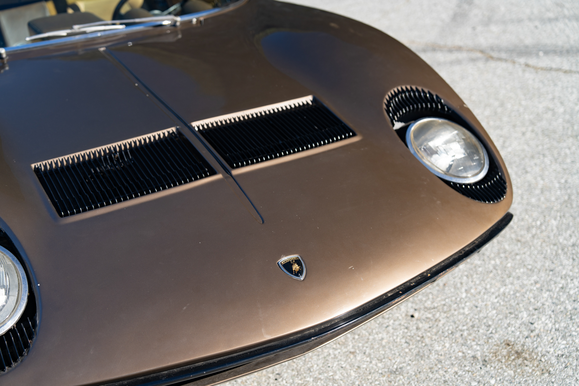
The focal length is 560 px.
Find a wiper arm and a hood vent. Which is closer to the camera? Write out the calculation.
Wiper arm: at (109, 26), depth ≈ 145.8 cm
Hood vent: at (120, 171), depth ≈ 114.1 cm
Comparison: 114.1 < 145.8
Closer to the camera: hood vent
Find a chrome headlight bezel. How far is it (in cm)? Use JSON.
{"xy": [436, 168], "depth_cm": 124.5}
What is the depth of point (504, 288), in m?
1.47
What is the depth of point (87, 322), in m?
0.94
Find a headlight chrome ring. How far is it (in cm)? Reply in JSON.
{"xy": [447, 150], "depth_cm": 126.4}
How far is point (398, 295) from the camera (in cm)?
107.5
